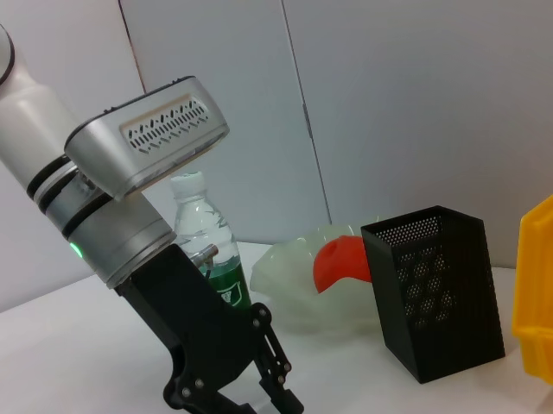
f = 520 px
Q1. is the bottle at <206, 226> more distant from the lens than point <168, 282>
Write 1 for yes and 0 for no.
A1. 1

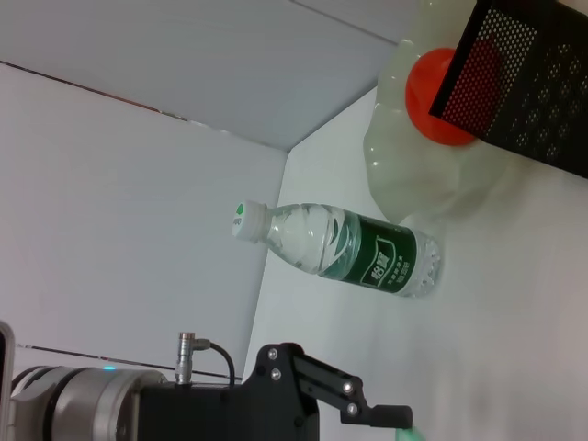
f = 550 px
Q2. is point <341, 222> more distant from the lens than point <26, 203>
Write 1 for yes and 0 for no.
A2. 0

